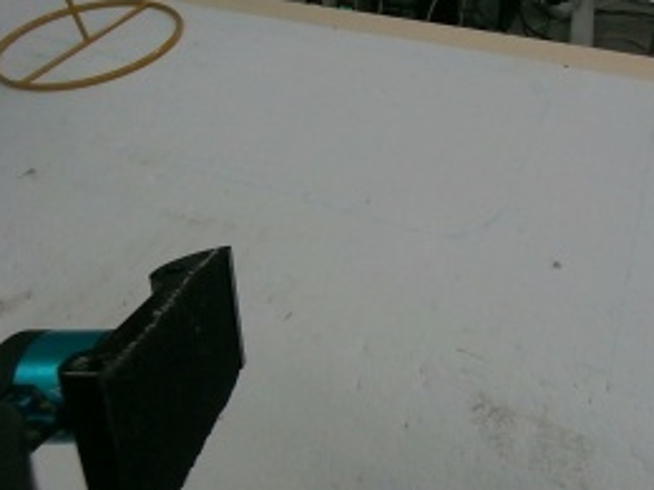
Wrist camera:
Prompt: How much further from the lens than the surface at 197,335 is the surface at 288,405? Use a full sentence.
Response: The depth offset of the surface at 288,405 relative to the surface at 197,335 is 0.145m.

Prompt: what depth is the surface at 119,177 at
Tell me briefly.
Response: The depth of the surface at 119,177 is 0.358m.

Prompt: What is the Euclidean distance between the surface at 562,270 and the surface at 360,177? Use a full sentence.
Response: distance from the surface at 562,270 to the surface at 360,177 is roughly 0.128m

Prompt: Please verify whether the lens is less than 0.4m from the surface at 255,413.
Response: Yes

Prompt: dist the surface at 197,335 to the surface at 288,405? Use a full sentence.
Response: The surface at 288,405 lies at a distance from the surface at 197,335 of about 0.154m.

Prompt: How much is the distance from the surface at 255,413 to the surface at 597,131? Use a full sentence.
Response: In the real scene, the surface at 255,413 and the surface at 597,131 are separated by 0.259m, point to point.

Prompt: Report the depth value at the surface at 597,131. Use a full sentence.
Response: Seen from the camera, the surface at 597,131 lies at a depth of 0.321m.

